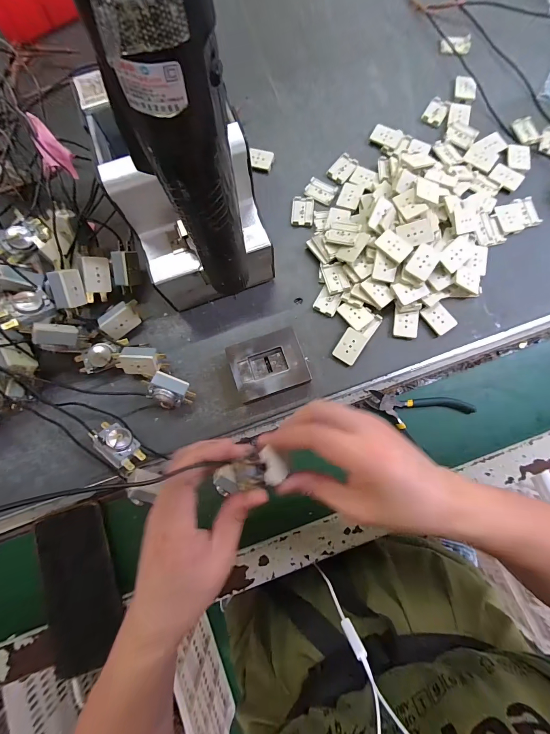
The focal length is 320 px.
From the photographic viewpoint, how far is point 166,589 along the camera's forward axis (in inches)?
8.69

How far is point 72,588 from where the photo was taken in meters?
0.360

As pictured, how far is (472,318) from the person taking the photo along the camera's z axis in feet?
1.234

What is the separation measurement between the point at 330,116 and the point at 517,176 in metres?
0.254

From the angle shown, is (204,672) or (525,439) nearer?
(525,439)

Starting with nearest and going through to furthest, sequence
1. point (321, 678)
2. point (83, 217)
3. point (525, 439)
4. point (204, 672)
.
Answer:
point (321, 678)
point (83, 217)
point (525, 439)
point (204, 672)

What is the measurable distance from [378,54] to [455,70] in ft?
0.358

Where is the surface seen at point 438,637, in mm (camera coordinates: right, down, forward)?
(152, 252, 303)

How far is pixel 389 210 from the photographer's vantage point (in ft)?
1.185

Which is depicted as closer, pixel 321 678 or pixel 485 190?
pixel 321 678

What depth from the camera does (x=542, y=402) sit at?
387 millimetres

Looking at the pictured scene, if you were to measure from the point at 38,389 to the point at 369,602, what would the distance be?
1.365 feet

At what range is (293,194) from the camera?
1.363 ft

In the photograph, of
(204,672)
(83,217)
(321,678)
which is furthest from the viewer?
(204,672)

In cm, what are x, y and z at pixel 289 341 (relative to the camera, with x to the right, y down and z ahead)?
(1.6, -2.9, 35.1)

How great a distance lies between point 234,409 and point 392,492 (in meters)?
0.198

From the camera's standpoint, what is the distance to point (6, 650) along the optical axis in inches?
13.45

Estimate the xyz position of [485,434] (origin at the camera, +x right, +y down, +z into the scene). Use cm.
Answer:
(25.2, 8.0, 38.4)

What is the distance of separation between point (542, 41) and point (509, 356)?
0.437 meters

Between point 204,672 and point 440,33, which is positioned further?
point 204,672

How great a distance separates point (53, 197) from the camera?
332mm

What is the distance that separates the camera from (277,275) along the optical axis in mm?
390

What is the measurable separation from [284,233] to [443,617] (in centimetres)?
45.2
